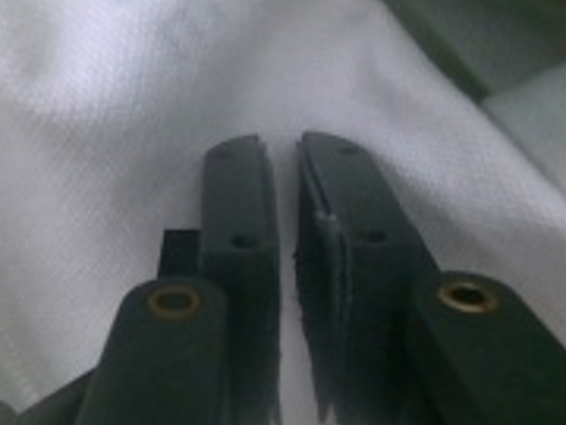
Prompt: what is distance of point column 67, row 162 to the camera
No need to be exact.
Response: 3 inches

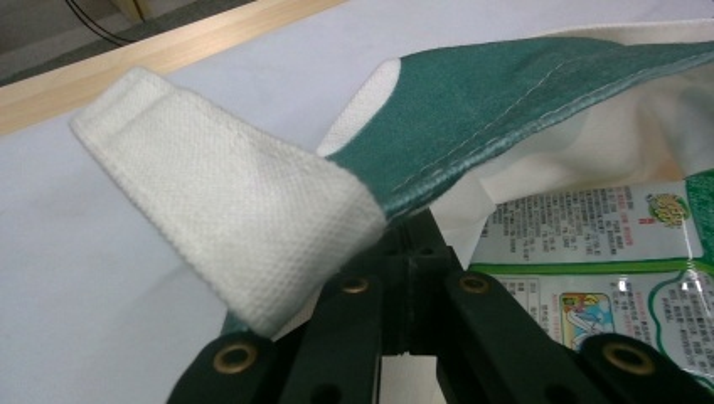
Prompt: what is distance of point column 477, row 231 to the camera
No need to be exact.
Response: 8 inches

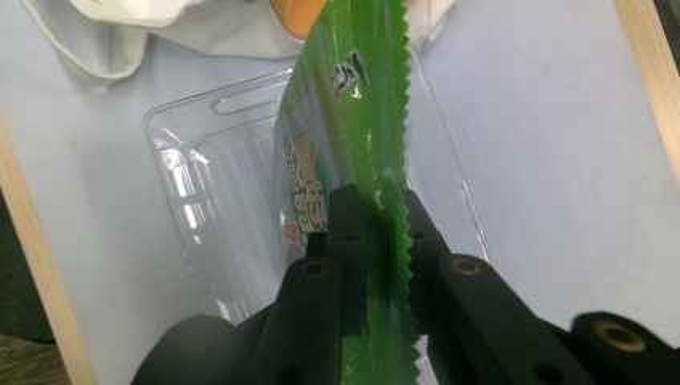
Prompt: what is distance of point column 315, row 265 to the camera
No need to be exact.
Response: 3 inches

